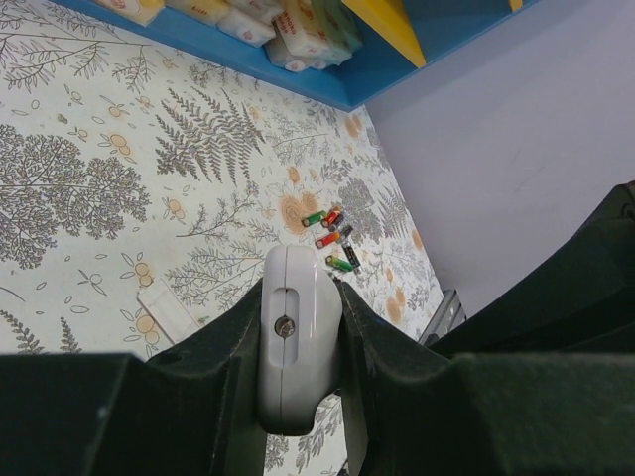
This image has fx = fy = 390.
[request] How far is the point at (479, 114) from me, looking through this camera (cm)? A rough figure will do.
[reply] 69 cm.
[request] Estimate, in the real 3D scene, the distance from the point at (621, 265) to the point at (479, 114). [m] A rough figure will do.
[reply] 0.67 m.
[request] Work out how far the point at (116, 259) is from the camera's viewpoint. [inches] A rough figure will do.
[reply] 10 in.
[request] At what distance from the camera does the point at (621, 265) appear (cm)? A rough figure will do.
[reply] 10 cm.
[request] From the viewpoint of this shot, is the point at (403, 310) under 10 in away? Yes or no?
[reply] No.
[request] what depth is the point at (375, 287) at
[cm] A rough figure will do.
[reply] 52 cm.
